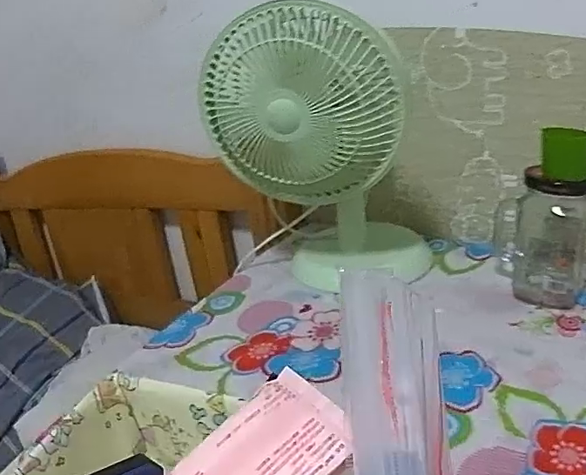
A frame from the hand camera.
### Find out if pixel (x=346, y=123) is farther than 110 centimeters from the camera
no

### Which would the camera see as farther away: pixel (x=515, y=299) or pixel (x=488, y=392)?
pixel (x=515, y=299)

### which one is more distant pixel (x=519, y=136) or pixel (x=238, y=97)
pixel (x=519, y=136)

### how far is pixel (x=346, y=123) from pixel (x=238, y=97) in real life
11.2 centimeters

### Tell me the distance from the viewpoint to pixel (x=23, y=395).
85.1 centimeters

### depth from camera for pixel (x=254, y=125)
51.5 centimeters

